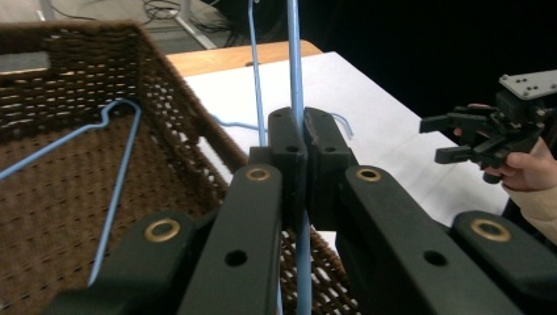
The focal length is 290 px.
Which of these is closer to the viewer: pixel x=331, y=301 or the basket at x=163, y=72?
pixel x=331, y=301
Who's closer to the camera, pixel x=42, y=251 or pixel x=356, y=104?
pixel x=42, y=251
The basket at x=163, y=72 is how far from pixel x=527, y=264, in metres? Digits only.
0.320
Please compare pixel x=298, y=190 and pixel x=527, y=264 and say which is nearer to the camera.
pixel x=527, y=264
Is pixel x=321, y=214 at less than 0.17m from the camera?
yes
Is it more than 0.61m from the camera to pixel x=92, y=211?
no
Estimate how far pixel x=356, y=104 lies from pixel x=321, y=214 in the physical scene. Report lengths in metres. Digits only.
0.539
